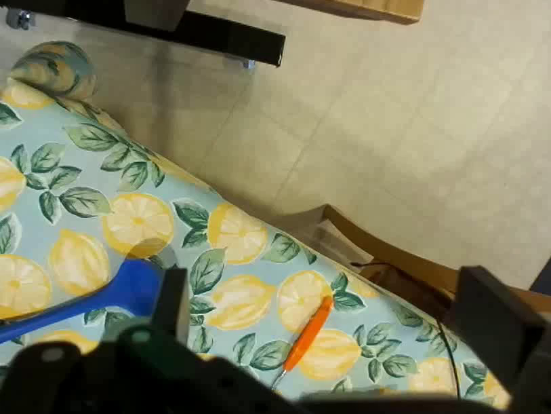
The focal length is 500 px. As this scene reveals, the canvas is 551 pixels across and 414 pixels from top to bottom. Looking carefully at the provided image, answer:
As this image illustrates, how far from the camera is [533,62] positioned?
152.6 centimetres

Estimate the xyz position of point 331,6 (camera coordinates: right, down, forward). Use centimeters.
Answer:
(6.7, -24.3, 62.0)

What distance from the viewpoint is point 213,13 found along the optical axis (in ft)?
4.133

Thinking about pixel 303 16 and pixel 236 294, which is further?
pixel 303 16

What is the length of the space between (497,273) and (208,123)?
102.8 centimetres

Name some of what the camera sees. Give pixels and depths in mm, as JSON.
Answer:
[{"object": "slotted spatula", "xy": [134, 288], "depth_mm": 535}]

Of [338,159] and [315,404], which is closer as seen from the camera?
[315,404]

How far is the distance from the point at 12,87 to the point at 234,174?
34.13 inches

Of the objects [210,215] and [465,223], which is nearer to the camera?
[210,215]

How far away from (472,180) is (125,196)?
125.5cm

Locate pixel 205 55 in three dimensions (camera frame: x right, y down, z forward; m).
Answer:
(-0.179, -0.383, 1.267)

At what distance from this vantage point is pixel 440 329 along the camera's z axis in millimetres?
683

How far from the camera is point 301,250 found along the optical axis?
0.599m

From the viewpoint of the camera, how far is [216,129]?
1.306 meters

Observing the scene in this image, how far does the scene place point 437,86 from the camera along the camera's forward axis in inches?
57.33

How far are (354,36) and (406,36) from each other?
0.152m

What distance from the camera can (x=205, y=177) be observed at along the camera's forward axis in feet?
4.338

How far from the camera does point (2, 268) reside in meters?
0.506
